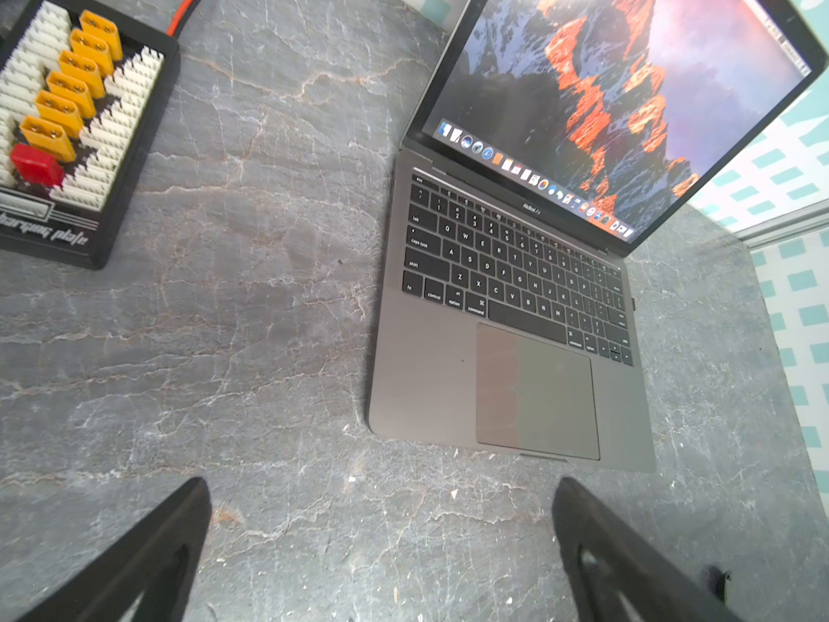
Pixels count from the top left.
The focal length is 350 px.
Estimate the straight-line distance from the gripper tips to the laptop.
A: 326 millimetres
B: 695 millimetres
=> A
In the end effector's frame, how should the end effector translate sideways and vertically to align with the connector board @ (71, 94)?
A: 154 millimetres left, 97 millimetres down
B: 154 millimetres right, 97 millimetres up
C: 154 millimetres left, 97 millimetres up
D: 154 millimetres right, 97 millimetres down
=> C
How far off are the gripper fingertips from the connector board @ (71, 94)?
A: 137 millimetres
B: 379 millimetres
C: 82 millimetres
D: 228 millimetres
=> D
